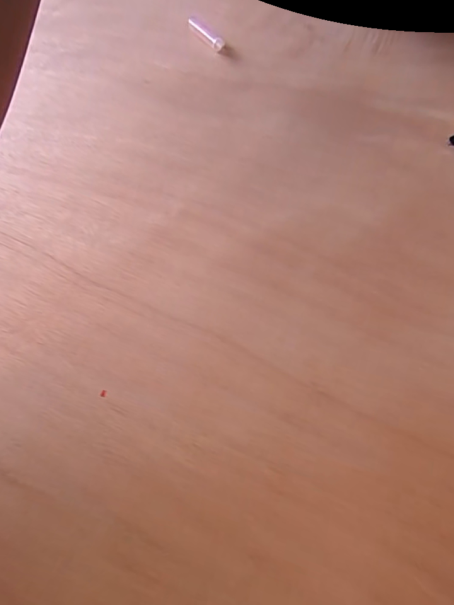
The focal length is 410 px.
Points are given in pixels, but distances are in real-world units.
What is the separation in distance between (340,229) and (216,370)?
0.128 m

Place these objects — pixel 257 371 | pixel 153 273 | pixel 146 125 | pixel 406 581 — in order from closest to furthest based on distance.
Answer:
pixel 406 581 → pixel 257 371 → pixel 153 273 → pixel 146 125

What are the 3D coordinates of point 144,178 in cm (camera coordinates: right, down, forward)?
(-6.1, -9.2, 30.1)

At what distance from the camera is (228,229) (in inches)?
10.83

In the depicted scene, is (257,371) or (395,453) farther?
(257,371)

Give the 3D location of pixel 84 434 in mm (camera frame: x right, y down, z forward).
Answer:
(-74, 68, 212)

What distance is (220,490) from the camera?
0.649 ft

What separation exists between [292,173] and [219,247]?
0.281ft

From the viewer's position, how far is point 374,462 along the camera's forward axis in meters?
0.199

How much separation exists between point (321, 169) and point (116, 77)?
0.698ft

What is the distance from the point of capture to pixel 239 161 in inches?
12.22

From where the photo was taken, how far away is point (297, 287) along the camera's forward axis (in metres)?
0.251

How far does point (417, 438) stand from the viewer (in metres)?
0.205

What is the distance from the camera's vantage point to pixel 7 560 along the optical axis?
7.29 inches

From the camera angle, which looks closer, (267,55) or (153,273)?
(153,273)

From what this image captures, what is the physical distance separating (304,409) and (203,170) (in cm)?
18.8

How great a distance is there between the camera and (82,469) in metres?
0.203

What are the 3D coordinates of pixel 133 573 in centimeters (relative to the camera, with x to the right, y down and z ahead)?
(-4.2, 12.1, 18.3)

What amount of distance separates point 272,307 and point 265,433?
0.074 metres

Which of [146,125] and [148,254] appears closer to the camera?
[148,254]

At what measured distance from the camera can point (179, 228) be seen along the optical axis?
27.8 centimetres

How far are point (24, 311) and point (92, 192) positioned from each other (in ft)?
0.334

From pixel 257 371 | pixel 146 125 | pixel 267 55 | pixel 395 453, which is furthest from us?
pixel 267 55
